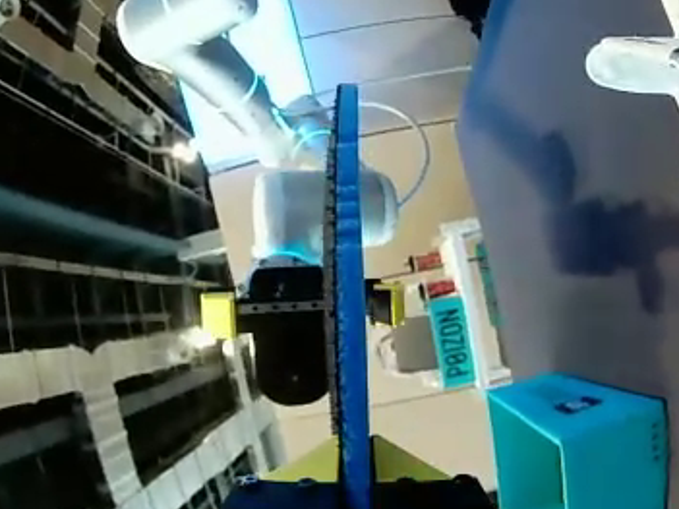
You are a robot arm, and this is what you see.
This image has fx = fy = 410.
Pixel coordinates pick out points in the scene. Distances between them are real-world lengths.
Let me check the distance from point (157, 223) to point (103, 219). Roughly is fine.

The distance of point (157, 223) from point (103, 219) is about 1.1 metres.

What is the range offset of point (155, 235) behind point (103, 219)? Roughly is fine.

The depth of point (155, 235) exceeds that of point (103, 219) by 0.9 metres.

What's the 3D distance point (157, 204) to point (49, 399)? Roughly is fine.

Between point (157, 204) and point (49, 399), the distance is 3.3 metres.

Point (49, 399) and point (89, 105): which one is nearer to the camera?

Out of point (49, 399) and point (89, 105), closest to the camera is point (49, 399).

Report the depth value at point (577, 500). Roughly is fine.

The distance between the camera and point (577, 500) comes out to 0.3 metres.

